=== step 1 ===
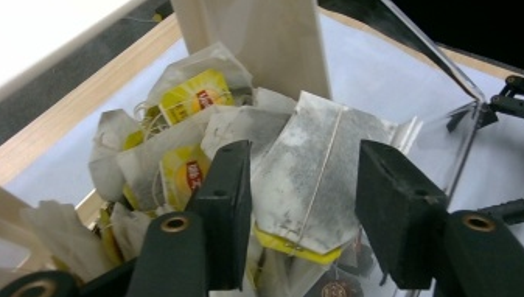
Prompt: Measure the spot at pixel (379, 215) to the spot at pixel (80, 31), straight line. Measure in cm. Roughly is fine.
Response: About 8 cm.

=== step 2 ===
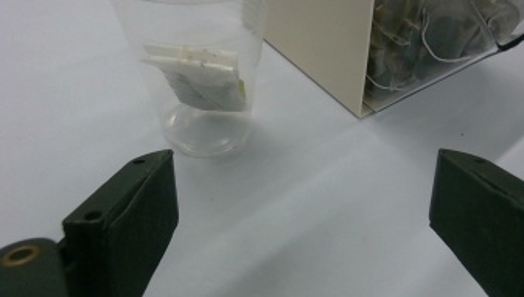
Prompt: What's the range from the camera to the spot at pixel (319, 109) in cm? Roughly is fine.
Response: About 21 cm.

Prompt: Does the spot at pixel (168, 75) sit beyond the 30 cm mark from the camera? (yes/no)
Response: No.

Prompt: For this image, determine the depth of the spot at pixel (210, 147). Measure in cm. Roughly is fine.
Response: About 18 cm.

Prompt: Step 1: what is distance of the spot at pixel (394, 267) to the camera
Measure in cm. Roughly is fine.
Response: About 8 cm.

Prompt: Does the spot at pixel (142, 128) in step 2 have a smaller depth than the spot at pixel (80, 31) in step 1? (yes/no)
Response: No.

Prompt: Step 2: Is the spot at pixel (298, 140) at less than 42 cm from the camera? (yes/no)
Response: Yes.

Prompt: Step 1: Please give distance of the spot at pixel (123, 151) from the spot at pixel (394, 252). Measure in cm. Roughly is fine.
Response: About 11 cm.

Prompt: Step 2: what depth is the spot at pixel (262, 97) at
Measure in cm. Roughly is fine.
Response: About 22 cm.

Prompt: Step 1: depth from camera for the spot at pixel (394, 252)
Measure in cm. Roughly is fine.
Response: About 8 cm.

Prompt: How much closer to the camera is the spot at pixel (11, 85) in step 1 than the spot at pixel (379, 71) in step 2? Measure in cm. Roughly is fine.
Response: 12 cm.

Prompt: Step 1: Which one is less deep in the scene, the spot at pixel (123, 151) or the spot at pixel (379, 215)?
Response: The spot at pixel (379, 215).

